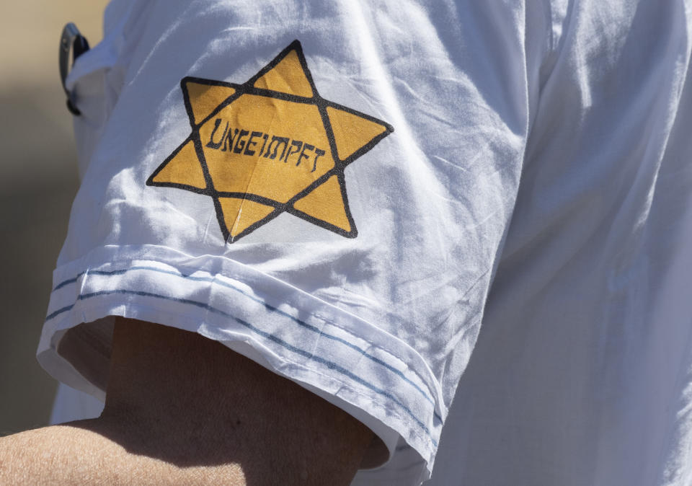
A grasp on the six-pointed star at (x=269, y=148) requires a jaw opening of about 8.6 cm.
